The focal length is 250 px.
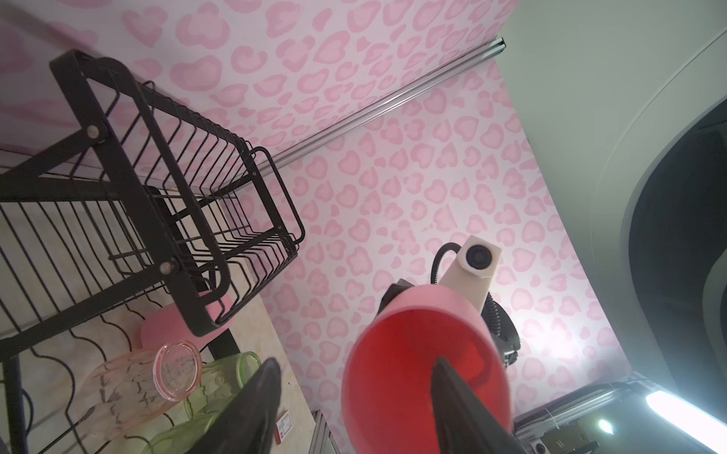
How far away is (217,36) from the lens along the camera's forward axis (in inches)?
13.43

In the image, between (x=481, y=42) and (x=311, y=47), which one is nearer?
(x=311, y=47)

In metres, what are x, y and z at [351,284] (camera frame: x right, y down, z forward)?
(-0.006, 0.174, 0.822)

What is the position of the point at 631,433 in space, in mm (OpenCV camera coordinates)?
(771, 531, 702)

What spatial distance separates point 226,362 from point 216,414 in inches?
3.26

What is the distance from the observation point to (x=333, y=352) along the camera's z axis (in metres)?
0.831

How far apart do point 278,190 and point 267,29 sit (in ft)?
1.600

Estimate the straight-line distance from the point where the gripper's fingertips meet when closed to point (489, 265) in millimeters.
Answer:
191

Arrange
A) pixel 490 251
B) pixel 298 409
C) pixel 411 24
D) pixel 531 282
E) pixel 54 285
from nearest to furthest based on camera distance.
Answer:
1. pixel 490 251
2. pixel 54 285
3. pixel 411 24
4. pixel 298 409
5. pixel 531 282

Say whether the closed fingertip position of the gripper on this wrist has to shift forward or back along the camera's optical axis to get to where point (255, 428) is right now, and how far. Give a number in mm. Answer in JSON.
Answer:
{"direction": "back", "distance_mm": 23}

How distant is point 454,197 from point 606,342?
0.640m

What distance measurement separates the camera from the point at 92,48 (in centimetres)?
28.1

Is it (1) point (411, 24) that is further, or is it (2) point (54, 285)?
(1) point (411, 24)

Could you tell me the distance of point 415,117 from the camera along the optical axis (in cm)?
78.9

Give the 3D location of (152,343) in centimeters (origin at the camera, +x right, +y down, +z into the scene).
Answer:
(-28.3, 15.2, 35.6)

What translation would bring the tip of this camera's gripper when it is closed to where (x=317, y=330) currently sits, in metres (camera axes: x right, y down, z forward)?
(-0.119, 0.263, 0.736)

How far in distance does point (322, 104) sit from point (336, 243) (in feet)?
1.254

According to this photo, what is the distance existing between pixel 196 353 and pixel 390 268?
58.3 centimetres

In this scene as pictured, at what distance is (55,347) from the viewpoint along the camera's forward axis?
279 millimetres

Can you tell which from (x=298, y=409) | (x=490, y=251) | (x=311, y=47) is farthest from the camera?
(x=298, y=409)

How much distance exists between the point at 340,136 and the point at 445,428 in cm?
79.2

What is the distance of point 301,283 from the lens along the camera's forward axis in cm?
82.7

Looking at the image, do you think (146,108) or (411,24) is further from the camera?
(411,24)

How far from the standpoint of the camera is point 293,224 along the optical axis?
2.689 ft

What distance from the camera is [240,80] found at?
43.2 centimetres

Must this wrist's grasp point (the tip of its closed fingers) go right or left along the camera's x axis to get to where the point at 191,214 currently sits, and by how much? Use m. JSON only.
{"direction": "left", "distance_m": 0.111}

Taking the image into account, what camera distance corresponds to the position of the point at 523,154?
2.582ft
